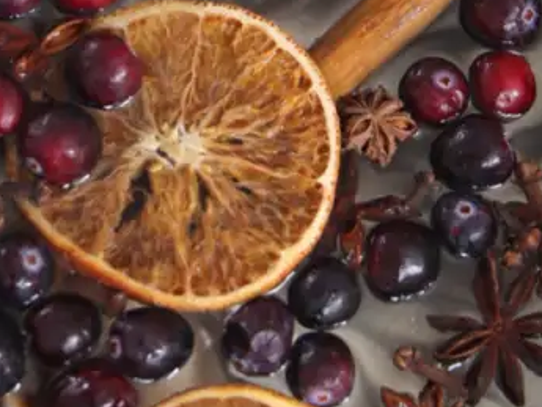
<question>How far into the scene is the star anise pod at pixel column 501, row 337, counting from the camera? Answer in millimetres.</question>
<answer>389 mm</answer>
